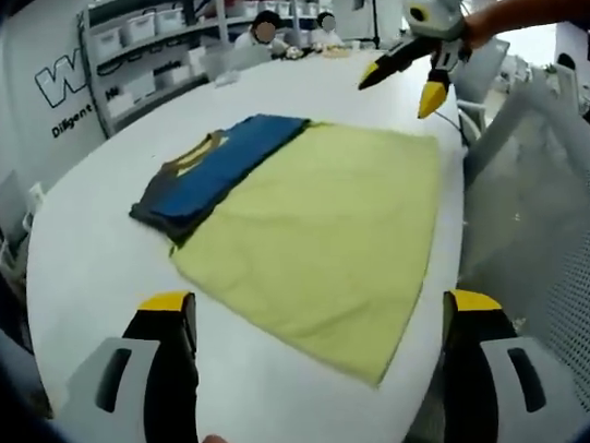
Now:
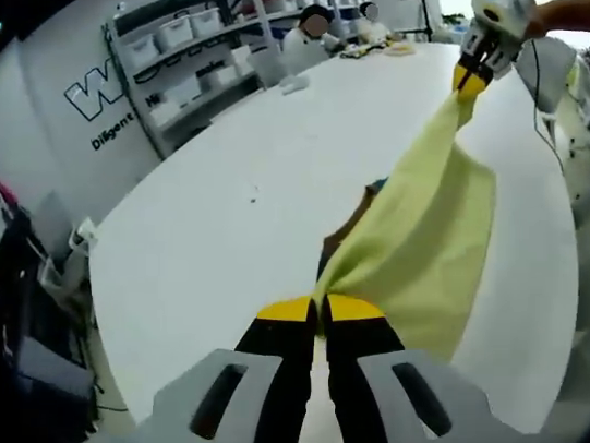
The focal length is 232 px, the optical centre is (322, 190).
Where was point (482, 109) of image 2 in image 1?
[386, 90]
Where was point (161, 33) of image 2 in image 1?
[127, 27]
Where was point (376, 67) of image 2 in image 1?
[310, 68]
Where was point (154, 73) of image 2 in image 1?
[116, 67]
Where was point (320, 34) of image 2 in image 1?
[269, 39]
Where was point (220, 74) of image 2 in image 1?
[175, 73]
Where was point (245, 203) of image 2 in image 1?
[149, 158]
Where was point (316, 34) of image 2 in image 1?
[265, 39]
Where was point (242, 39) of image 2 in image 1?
[202, 41]
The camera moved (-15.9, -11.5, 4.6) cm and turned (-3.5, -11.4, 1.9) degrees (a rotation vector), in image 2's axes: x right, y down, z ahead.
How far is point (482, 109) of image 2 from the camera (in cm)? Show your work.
In image 1: (386, 90)
Lens distortion: too large to triangulate
Depth ≈ 52.4 cm
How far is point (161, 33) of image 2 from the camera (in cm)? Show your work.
In image 1: (127, 27)
Lens distortion: too large to triangulate
Depth ≈ 120.8 cm
